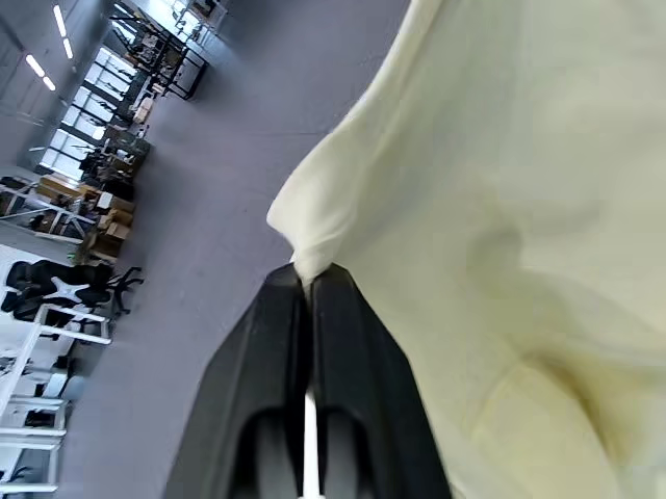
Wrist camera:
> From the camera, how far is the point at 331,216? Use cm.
7.6
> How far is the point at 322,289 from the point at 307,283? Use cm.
0.4
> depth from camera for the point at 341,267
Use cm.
7.3
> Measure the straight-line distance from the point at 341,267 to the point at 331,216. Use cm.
1.3
